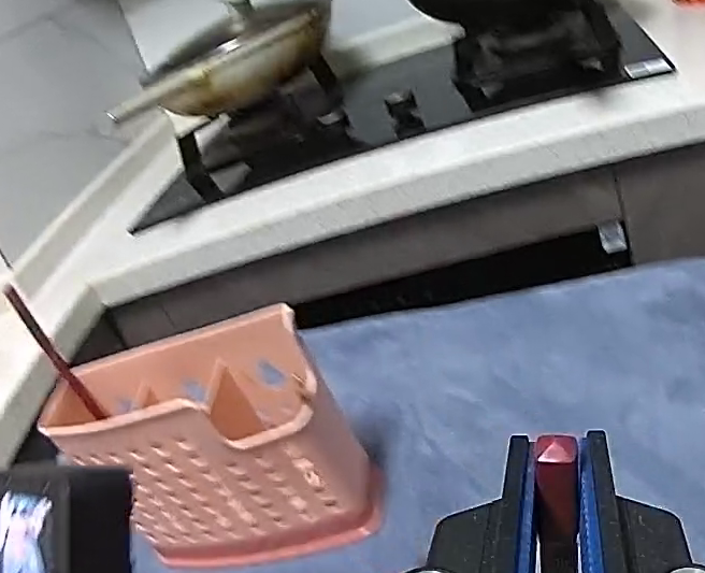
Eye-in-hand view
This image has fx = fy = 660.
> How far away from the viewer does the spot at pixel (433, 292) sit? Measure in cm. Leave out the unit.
78.7
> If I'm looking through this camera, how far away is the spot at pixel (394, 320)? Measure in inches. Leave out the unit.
23.2
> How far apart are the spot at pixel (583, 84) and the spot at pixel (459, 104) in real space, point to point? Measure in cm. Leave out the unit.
16.0
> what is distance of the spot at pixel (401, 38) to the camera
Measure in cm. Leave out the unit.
116.5
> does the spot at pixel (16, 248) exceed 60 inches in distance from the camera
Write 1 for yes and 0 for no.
0
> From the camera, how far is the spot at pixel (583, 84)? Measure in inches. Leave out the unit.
28.3
